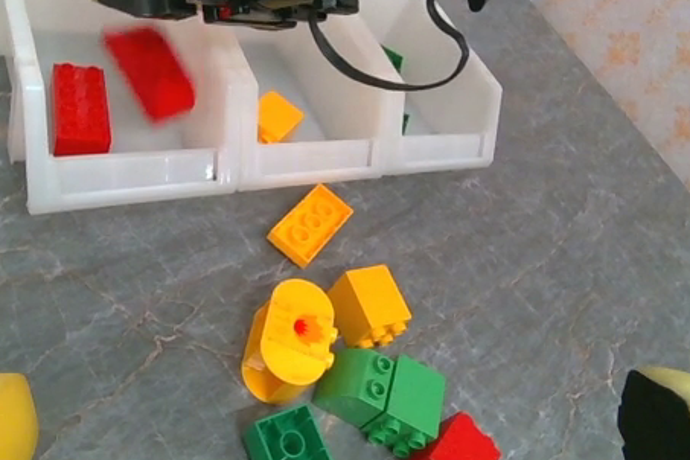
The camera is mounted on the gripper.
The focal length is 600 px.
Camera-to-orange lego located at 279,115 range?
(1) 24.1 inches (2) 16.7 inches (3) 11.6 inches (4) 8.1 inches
(2)
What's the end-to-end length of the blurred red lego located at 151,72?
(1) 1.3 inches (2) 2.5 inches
(2)
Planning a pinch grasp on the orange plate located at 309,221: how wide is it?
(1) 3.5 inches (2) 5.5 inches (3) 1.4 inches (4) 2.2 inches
(3)
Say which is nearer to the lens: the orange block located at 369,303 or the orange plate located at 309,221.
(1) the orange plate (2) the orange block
(2)
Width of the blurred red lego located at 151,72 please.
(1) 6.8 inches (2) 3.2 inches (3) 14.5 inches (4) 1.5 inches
(4)
